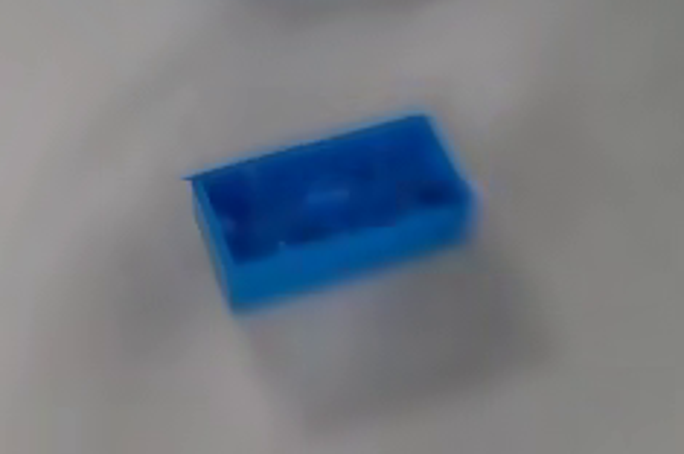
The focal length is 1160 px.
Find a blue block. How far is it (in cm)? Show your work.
Location: (312, 213)
Opposite edges: (208, 245), (457, 173)
Span in pixels = sqrt((457 - 208)^2 + (245 - 173)^2) = 259 px
Physical span ≈ 3.5 cm
Depth = focal length * physical span / span in pixels = 1160 * 3.5 / 259 = 15.7 cm
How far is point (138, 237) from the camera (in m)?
0.159
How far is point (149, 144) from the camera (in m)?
0.168
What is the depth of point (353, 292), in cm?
15.5
